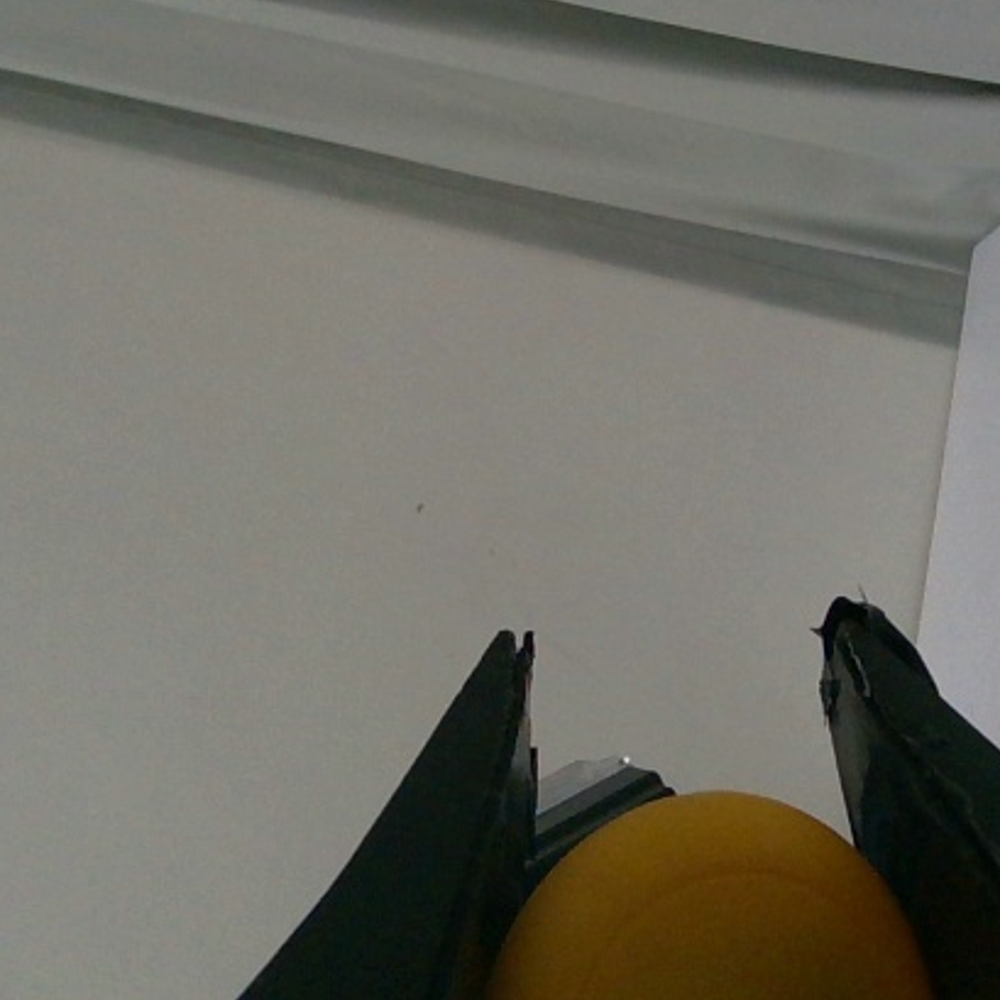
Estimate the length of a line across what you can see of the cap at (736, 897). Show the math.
True size ~ 2.8 cm
Opposite edges: (534, 897), (888, 897)
Size in pixels = 888 - 534 = 354 px
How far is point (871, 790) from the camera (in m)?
0.09
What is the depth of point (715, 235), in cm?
82.9
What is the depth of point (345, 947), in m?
0.06
